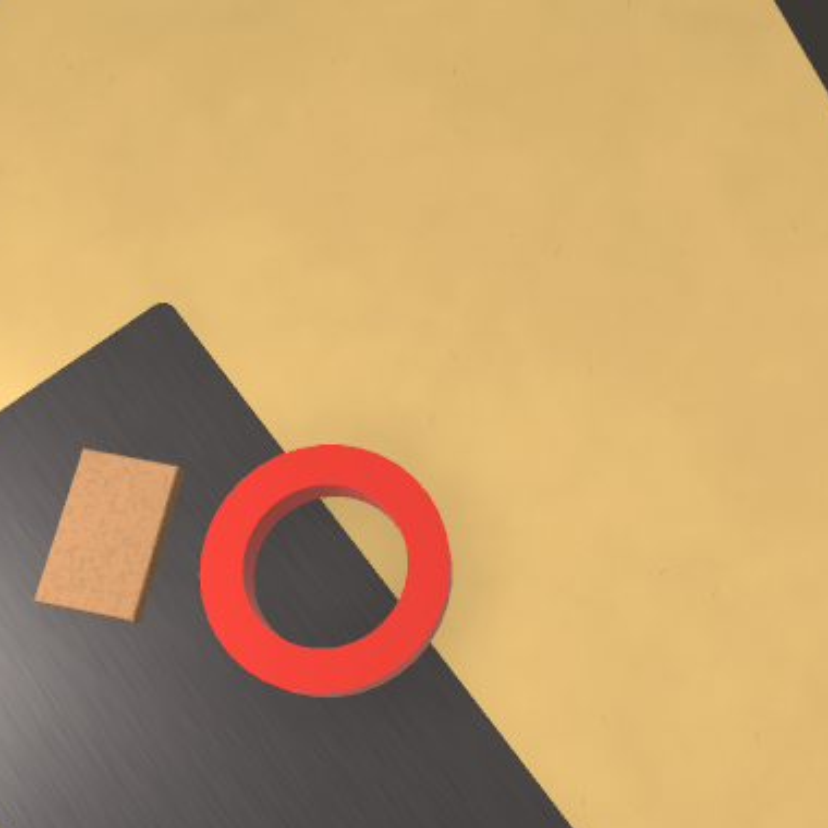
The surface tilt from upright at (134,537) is 90 deg.
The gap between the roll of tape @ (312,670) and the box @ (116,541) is 26 millimeters.
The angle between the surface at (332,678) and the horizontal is 1 deg.
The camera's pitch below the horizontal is 71 deg.
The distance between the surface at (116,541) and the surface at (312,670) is 116 millimeters.
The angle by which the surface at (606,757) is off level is 0 deg.
